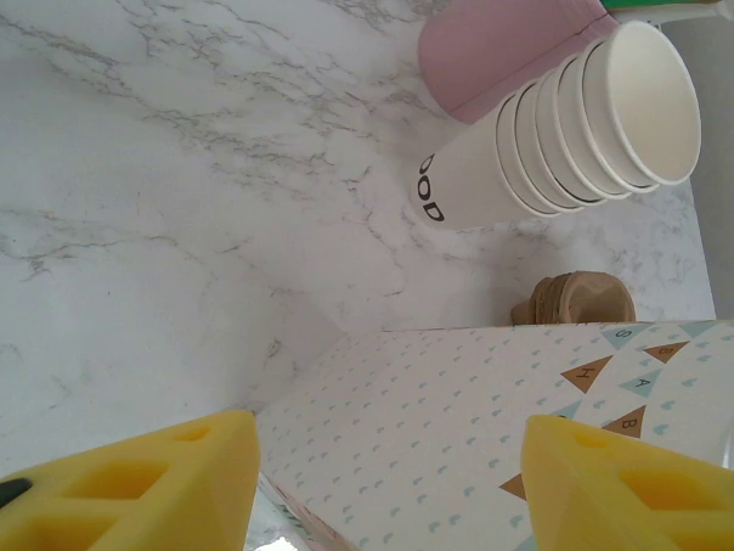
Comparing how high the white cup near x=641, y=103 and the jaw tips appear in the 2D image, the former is higher.
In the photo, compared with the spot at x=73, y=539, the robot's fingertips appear higher.
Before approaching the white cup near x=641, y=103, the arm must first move 13 cm right and 4 cm up.
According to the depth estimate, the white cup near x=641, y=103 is 24 cm from the camera.
